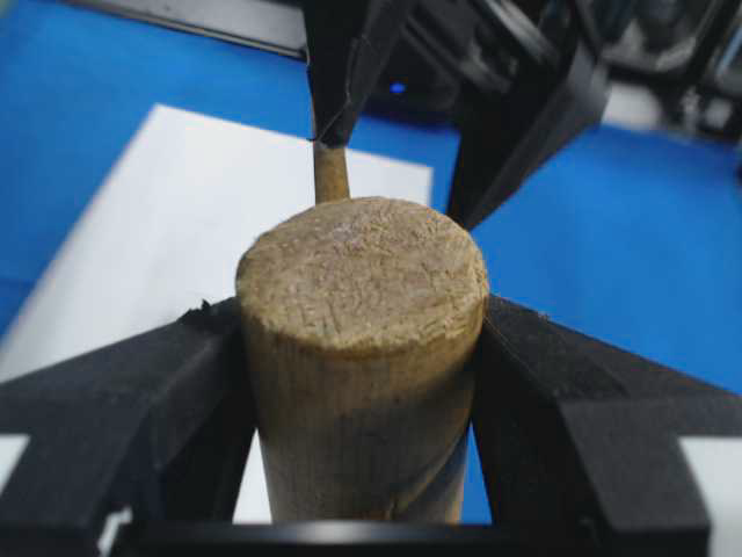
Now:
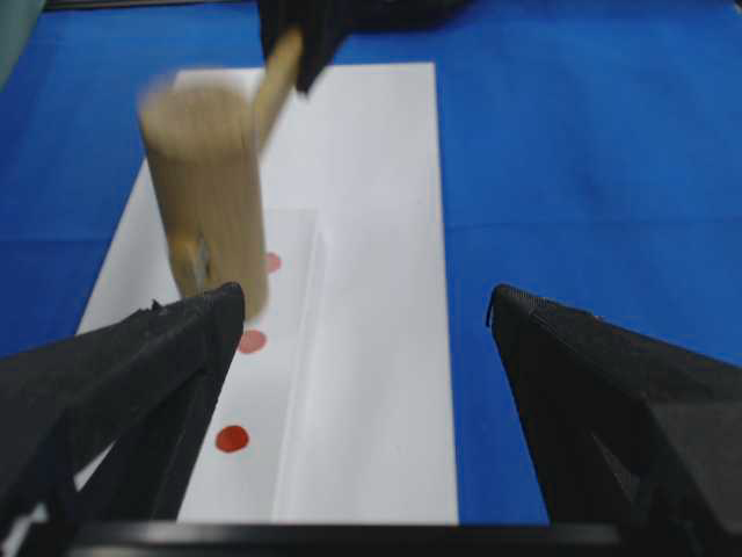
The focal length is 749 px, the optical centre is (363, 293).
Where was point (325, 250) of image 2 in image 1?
hidden
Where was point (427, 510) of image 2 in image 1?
out of view
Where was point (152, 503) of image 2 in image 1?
on the gripper
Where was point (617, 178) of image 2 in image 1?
hidden
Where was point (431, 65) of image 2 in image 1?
[429, 170]
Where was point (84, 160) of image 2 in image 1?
[27, 177]
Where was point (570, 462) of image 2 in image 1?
on the gripper
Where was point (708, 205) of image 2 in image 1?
hidden
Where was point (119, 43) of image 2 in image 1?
[100, 53]
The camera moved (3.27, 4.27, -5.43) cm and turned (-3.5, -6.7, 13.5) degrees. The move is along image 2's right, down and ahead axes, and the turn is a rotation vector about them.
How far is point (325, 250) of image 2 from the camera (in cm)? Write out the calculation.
In image 1: hidden, so can't triangulate
Depth by eye ≈ 50.0 cm
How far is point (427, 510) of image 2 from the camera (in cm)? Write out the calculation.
In image 1: out of view, so can't triangulate
Depth by eye ≈ 36.7 cm
